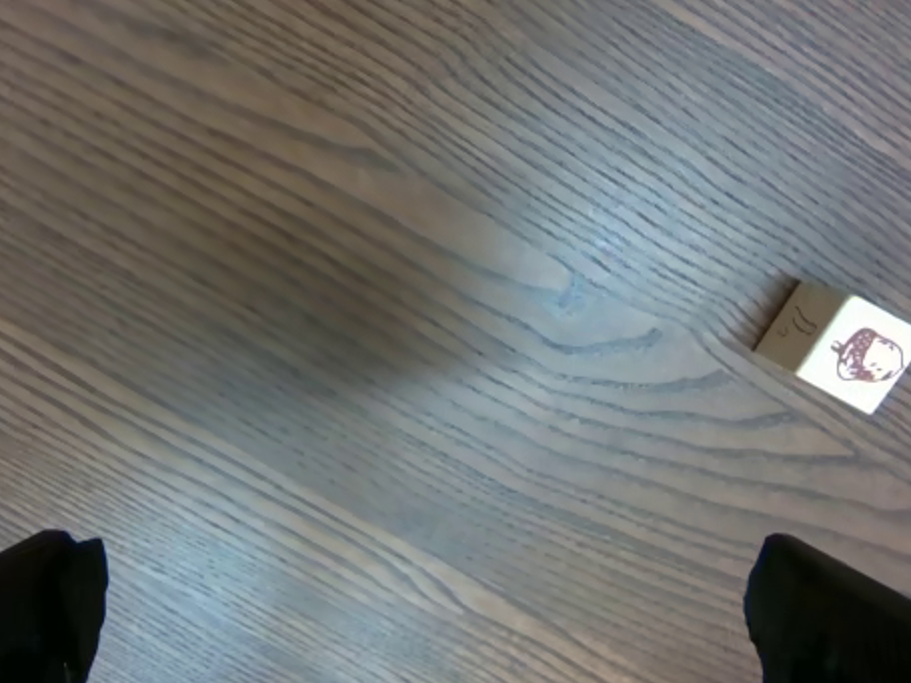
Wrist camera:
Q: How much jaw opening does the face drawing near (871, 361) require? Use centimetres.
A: about 2.0 cm
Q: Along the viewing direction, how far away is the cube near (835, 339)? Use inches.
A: about 8.1 in
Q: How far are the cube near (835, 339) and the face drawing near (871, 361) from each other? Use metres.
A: about 0.014 m
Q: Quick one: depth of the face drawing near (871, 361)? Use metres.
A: about 0.206 m
